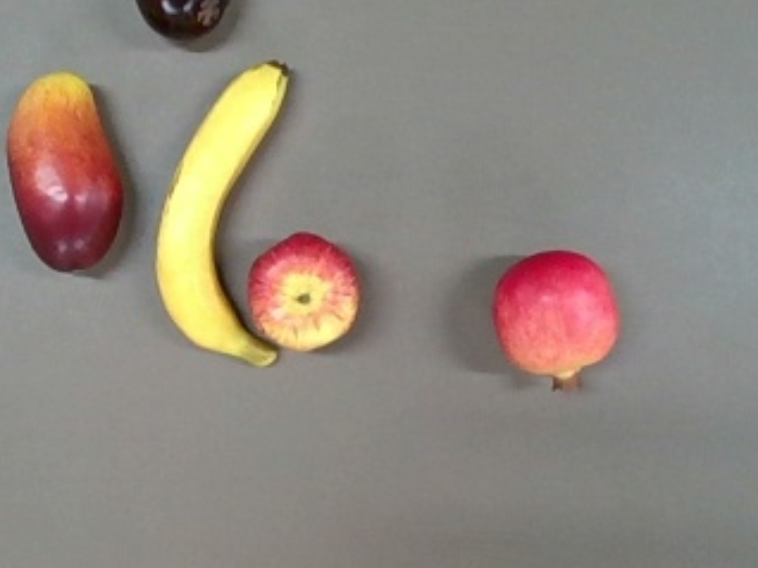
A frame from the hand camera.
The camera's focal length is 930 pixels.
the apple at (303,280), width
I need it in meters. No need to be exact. That'd be about 0.07 m.
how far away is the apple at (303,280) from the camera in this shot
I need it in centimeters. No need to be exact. It's about 56 cm away.
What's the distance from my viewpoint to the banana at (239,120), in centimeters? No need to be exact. The camera is 57 cm from the banana at (239,120).
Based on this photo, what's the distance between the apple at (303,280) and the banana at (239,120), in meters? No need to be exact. Estimated: 0.11 m.
